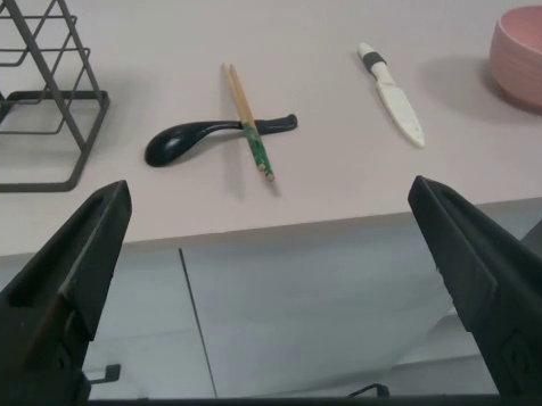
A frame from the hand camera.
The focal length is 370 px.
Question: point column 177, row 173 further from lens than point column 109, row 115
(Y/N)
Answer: N

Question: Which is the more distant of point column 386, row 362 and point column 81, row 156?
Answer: point column 386, row 362

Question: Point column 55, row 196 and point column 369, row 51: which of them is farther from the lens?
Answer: point column 369, row 51

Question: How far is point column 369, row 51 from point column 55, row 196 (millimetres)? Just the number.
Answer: 402

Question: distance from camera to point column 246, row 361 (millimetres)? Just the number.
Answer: 621

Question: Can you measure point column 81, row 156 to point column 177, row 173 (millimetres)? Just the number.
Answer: 88

